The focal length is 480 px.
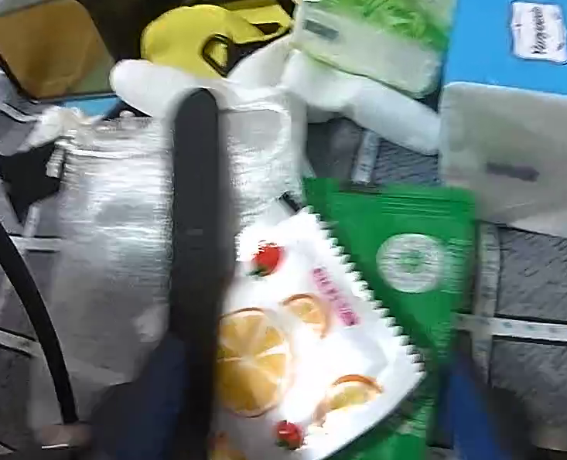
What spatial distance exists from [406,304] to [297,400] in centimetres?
3.5

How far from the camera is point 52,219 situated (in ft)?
0.57

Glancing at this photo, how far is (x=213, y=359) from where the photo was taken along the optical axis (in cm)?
11.8

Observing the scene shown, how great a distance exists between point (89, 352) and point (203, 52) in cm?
12.4

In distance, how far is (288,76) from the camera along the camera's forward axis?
0.16 meters

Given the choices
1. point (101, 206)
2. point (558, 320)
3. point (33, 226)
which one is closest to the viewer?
point (558, 320)

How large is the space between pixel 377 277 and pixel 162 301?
6.2 cm

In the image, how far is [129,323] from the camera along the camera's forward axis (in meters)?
0.14

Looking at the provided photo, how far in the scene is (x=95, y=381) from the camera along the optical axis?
0.14 metres

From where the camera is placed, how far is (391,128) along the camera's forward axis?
0.512 feet

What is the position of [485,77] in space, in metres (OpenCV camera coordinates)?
(0.048, -0.036, 0.102)

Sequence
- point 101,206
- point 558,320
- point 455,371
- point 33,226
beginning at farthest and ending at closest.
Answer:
1. point 33,226
2. point 101,206
3. point 558,320
4. point 455,371

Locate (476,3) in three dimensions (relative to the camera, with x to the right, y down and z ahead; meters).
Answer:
(0.055, -0.066, 0.119)

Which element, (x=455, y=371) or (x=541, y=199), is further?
(x=541, y=199)

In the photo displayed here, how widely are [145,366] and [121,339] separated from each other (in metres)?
0.05

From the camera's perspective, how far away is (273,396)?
10.9 centimetres

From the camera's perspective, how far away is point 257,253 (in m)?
0.12

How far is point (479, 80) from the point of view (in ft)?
0.33

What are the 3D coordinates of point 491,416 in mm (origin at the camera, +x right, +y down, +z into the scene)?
(39, 36, 80)

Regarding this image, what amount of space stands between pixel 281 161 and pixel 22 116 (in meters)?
0.19

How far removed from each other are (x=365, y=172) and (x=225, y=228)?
5.5 cm

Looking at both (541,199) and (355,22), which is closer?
(541,199)

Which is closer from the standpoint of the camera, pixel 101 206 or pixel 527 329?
pixel 527 329
